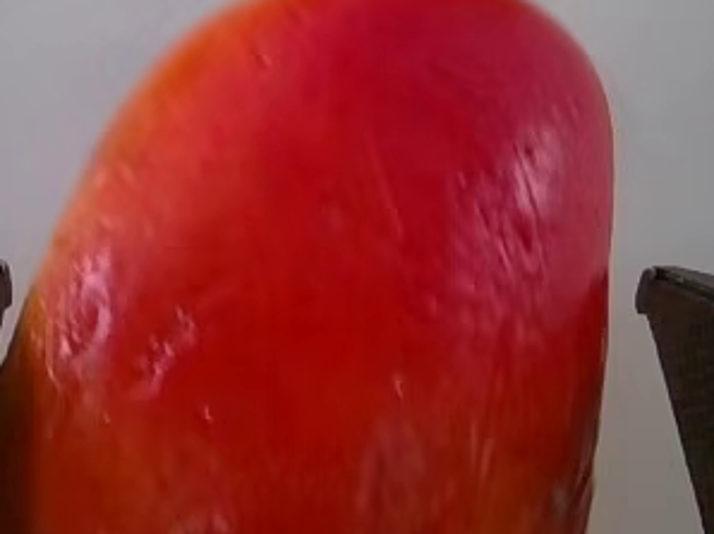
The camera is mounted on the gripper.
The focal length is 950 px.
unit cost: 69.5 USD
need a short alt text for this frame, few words Close-up of a shiny red, rounded object
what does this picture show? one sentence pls A glossy red object with orange edges, possibly a fruit, fills most of the view, with dark gripper fingers at the left and right edges.
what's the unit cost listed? 69.5 USD
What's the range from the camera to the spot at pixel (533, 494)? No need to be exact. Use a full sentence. Relative to the camera, the spot at pixel (533, 494) sits at a depth of 0.08 metres.
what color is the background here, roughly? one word Gray
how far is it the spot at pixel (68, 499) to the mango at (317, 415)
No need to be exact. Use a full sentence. The distance from the spot at pixel (68, 499) to the mango at (317, 415) is 0.02 metres.
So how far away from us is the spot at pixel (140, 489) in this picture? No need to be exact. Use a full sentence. The distance between the lens and the spot at pixel (140, 489) is 0.07 metres.
